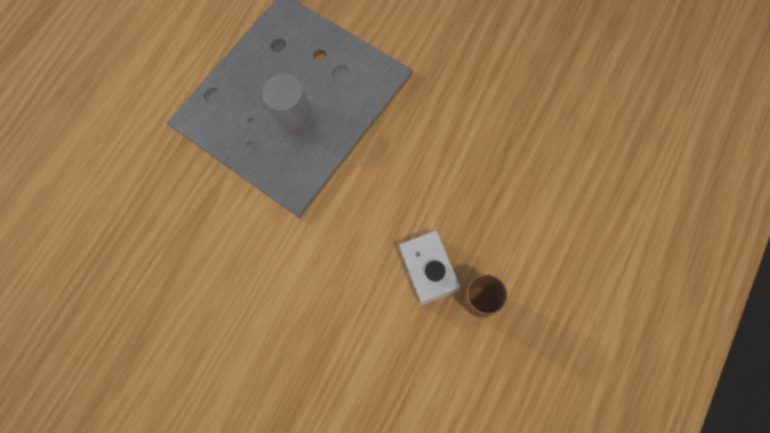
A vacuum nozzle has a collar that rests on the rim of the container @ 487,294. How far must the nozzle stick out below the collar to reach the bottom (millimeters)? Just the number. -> 54
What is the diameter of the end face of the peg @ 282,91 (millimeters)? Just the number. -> 42
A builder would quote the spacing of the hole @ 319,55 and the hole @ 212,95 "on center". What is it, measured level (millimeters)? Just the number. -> 133
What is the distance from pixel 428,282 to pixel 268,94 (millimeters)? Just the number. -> 252
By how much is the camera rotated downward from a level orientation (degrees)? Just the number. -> 73
